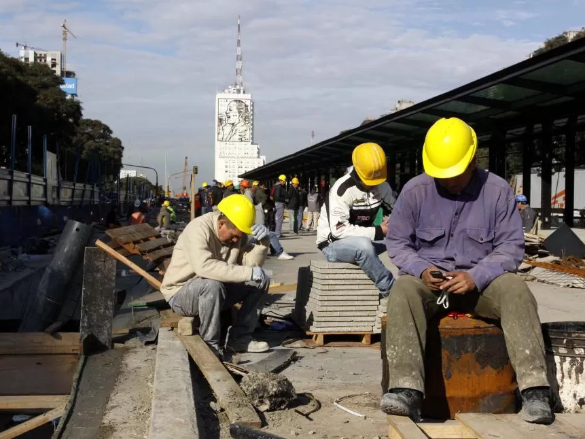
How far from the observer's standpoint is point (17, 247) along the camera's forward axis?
15.3 meters

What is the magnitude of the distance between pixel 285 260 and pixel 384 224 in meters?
8.78

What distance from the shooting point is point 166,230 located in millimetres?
18923

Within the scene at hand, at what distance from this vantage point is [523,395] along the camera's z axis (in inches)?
151

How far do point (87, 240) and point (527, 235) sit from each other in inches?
360

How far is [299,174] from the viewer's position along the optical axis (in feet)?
166

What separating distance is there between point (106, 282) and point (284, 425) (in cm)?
267

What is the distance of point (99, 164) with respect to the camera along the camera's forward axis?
120ft

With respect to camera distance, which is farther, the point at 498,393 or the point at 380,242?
the point at 380,242

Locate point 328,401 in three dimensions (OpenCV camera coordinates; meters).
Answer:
(0.24, 1.22, 4.85)

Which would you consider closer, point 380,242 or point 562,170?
point 380,242

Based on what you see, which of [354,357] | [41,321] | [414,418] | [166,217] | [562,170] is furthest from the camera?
[562,170]

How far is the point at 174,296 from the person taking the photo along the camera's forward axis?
6290 mm

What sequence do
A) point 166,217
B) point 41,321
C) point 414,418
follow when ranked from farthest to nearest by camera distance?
point 166,217 > point 41,321 > point 414,418

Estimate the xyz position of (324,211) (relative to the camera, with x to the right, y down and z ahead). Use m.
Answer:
(0.31, -0.08, 6.99)

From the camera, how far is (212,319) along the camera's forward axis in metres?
6.03

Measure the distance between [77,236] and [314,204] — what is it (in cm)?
1882

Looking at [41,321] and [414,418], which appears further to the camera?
[41,321]

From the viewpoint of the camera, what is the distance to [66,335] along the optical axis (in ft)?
21.6

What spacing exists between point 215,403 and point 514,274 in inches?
82.2

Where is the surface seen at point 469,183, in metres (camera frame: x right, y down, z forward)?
(1.07, -0.22, 4.36)

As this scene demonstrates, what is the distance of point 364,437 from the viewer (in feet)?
13.3

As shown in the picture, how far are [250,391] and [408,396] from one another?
1.12 m
